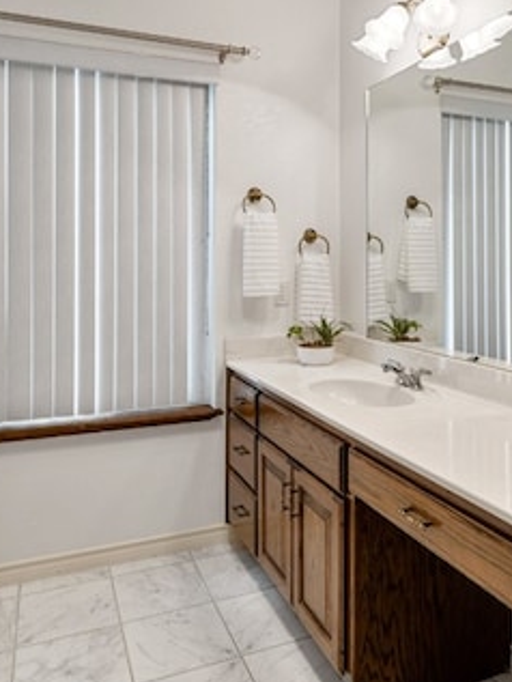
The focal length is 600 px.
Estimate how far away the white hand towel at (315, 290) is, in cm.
257.2
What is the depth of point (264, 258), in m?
2.482
